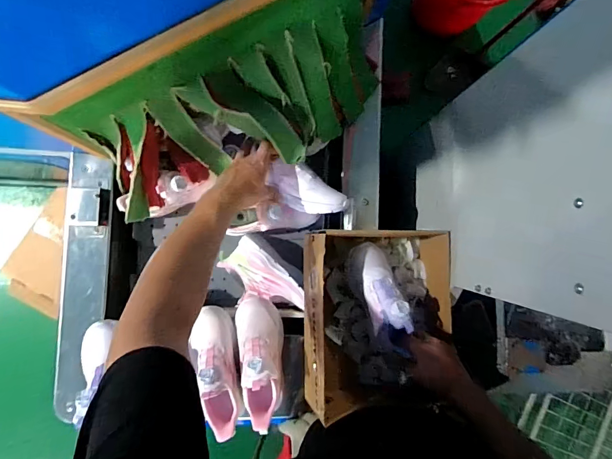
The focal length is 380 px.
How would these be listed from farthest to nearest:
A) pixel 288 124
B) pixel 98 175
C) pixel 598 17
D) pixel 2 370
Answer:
pixel 2 370 → pixel 98 175 → pixel 288 124 → pixel 598 17

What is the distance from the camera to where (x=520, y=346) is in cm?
56.3

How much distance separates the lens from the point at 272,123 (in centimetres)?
65.6

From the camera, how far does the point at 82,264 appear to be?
0.747 meters

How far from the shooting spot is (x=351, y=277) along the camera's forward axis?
734mm

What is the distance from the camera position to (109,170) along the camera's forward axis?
29.23 inches

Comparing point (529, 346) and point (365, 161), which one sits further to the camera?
point (365, 161)

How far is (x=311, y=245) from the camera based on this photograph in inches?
26.44

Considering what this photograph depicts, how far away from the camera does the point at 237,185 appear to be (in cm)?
58.7

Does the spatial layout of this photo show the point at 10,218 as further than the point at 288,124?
Yes

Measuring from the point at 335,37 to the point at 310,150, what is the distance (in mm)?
204

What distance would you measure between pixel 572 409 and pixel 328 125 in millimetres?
1384

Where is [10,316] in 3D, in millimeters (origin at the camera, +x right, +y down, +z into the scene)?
(-1212, 357, 1649)

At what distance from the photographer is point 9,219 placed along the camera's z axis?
1458 millimetres

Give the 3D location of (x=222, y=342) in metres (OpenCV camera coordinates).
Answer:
(-0.147, 0.202, 0.692)

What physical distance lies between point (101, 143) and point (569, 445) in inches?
67.04

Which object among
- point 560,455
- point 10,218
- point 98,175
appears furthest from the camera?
point 10,218

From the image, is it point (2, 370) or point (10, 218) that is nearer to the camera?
point (10, 218)

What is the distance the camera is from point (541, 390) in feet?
4.344

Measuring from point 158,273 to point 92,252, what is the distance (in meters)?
0.345

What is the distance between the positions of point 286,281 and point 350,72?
41.5 centimetres

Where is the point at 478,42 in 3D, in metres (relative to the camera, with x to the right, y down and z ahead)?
(0.680, -0.736, 1.411)

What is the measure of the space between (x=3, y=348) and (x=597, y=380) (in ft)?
7.503
